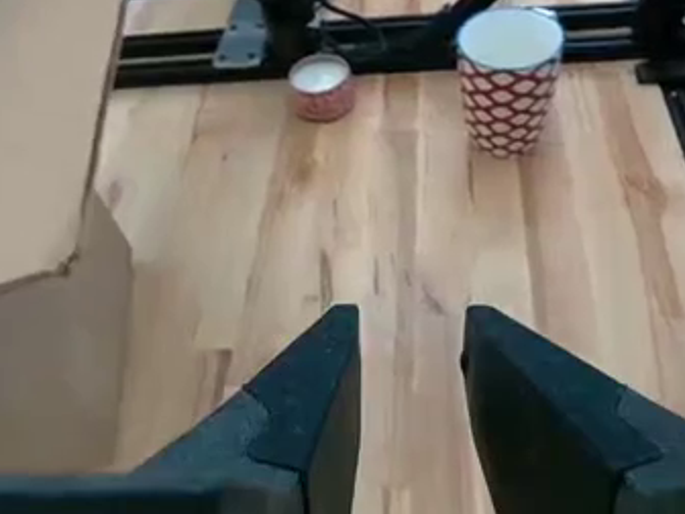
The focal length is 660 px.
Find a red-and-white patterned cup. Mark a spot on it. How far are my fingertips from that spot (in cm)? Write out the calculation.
Where the fingertips would meet: pixel (421, 337), depth ≈ 11.0 cm
Red-and-white patterned cup: pixel (510, 37), depth ≈ 54.4 cm
Forward = object depth - fingertip depth = 54.4 - 11.0 = 43.4 cm
Right of the fingertips ≈ 11.4 cm
Down from the fingertips ≈ -17.1 cm
Straight-line distance = √(forward² + right² + down²) = √(43.4² + 11.4² + (-17.1)²) = 48.0 cm
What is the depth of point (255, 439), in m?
0.062
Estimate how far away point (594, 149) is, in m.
0.584
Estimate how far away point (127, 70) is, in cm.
70.3
